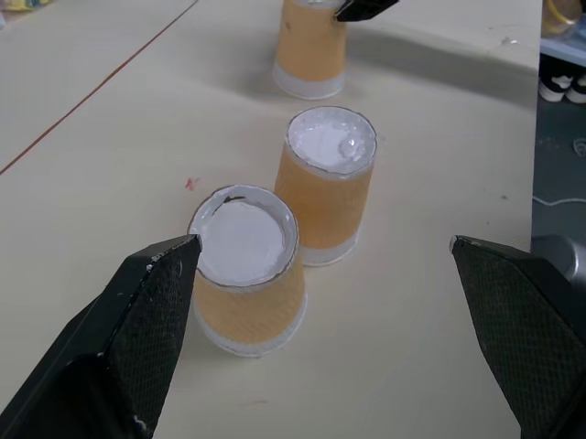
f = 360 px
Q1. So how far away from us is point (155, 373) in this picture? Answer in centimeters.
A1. 7.1 centimeters.

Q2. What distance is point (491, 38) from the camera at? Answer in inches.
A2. 16.8 inches.

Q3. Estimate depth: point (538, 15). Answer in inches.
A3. 18.4 inches.

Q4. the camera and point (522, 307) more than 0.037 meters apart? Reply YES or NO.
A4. YES.

